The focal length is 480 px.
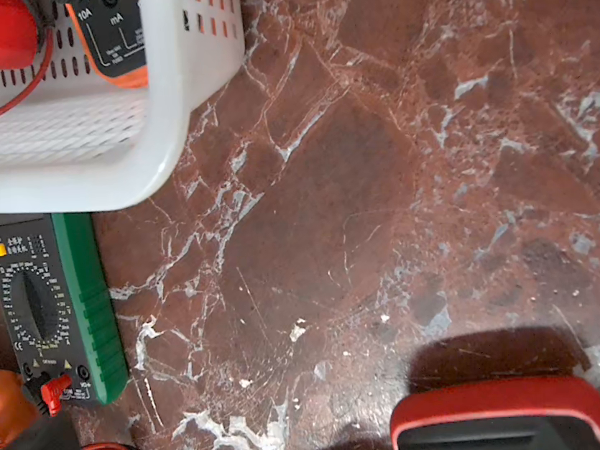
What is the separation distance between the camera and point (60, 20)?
27.3 cm

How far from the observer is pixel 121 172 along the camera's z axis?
0.151 m

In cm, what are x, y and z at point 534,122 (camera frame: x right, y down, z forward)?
(9.4, -3.9, 19.2)

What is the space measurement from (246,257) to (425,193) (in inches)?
4.14

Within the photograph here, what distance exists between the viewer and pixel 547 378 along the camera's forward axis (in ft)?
0.690

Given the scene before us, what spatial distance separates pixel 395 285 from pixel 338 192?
0.163 ft

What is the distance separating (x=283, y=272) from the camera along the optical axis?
10.39 inches

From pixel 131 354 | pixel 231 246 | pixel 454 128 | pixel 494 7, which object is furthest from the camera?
pixel 131 354

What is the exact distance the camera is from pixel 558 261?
8.04 inches

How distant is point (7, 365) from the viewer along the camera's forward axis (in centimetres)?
40.3

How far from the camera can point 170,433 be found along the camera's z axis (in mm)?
338

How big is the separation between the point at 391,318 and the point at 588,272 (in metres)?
0.088

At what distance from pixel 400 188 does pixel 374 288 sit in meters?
0.050

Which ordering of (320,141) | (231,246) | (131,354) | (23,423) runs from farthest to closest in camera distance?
(23,423)
(131,354)
(231,246)
(320,141)

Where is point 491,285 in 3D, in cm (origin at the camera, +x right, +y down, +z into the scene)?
(8.5, 2.4, 21.9)

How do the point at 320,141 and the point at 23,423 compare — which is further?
the point at 23,423

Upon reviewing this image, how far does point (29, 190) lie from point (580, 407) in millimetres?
217

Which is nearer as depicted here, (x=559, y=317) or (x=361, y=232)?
(x=559, y=317)

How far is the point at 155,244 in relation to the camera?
298 mm

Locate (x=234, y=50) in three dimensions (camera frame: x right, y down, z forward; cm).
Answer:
(-2.9, -7.3, 21.0)

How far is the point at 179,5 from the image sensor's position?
129mm

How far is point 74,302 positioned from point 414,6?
0.252 m

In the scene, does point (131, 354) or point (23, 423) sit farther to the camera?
point (23, 423)
